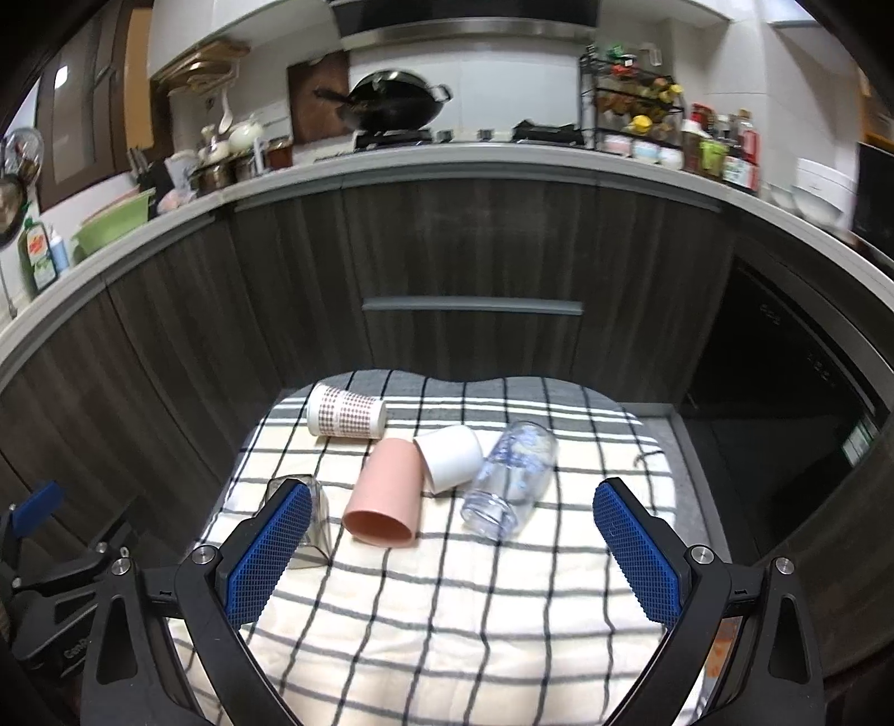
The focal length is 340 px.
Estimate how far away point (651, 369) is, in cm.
93.7
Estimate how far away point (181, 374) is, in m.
0.673
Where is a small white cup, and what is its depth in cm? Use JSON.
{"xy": [451, 457], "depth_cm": 36.0}
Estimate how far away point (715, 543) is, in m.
0.653
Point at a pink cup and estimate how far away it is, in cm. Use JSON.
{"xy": [384, 485], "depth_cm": 32.3}
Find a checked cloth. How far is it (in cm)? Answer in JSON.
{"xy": [447, 626], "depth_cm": 26.6}
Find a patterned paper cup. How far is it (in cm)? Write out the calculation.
Location: (347, 412)
Edge pixels: (343, 438), (348, 391)
Size in pixels = sqrt((348 - 343)^2 + (438 - 391)^2) = 47 px
True size: about 6.2 cm
Depth = focal length * true size / size in pixels = 340 * 6.2 / 47 = 44.9 cm
